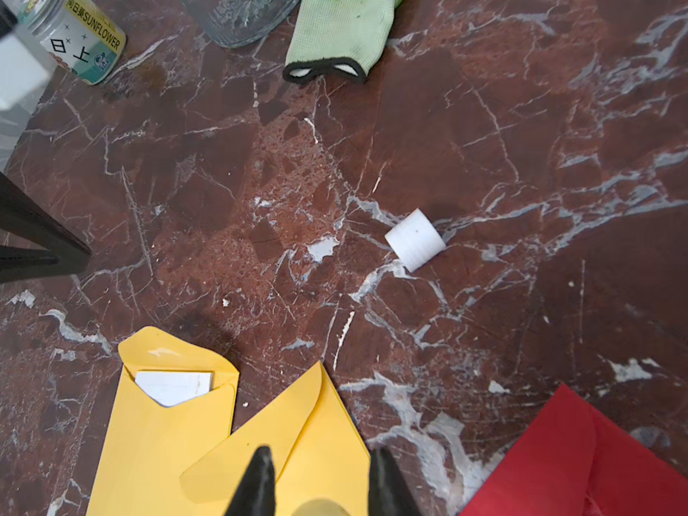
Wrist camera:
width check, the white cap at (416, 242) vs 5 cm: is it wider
No
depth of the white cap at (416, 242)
I'd say 19.0 cm.
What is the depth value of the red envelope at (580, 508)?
Somewhere near 14.2 cm.
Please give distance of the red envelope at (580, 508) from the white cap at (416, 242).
Best guess: 11.6 cm.
